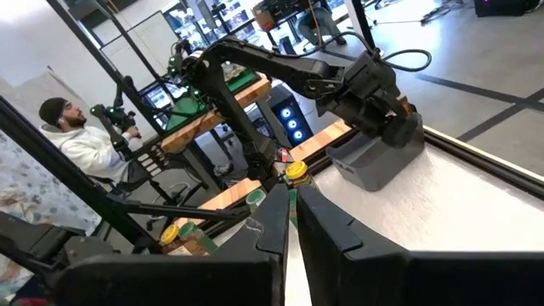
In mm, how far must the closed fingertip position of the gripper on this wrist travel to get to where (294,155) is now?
779

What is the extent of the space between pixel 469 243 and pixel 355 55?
379.7 centimetres

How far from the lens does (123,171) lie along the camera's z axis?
2.156 meters

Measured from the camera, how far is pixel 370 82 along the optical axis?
1.646ft

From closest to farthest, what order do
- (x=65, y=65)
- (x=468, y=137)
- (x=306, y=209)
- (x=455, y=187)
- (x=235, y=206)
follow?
(x=306, y=209) → (x=455, y=187) → (x=235, y=206) → (x=468, y=137) → (x=65, y=65)

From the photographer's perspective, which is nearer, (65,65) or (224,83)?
(224,83)

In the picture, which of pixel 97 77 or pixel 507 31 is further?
pixel 97 77

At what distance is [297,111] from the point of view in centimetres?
240.3

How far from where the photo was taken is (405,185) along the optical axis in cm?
57.8

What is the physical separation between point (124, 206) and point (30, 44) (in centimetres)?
392.3

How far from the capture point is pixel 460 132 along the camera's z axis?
70.76 inches

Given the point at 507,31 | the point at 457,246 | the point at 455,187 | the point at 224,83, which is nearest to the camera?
the point at 457,246

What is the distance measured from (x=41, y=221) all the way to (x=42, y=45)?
7.048ft

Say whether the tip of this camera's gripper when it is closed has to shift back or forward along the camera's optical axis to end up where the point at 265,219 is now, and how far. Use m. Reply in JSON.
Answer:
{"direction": "back", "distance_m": 0.036}

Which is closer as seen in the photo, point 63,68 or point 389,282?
point 389,282

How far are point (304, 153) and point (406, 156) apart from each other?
0.325 m

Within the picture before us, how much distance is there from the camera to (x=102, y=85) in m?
3.655

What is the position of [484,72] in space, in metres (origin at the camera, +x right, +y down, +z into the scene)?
(1.694, -0.623, 2.168)

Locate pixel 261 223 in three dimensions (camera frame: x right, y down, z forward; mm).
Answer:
(-2, 19, 71)

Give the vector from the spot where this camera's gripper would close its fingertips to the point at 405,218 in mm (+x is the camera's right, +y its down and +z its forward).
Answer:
(243, 108, 408)

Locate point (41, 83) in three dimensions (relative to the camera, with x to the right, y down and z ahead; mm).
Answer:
(-2862, -844, 3420)

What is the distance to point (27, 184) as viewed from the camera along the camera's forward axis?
9.123 ft

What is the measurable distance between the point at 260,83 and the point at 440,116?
53.16 inches

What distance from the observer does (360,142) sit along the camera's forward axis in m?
0.686

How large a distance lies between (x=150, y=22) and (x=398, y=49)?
12.355ft

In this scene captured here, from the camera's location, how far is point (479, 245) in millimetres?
420

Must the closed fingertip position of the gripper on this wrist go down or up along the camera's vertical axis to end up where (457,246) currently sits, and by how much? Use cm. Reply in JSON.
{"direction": "down", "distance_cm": 13.2}
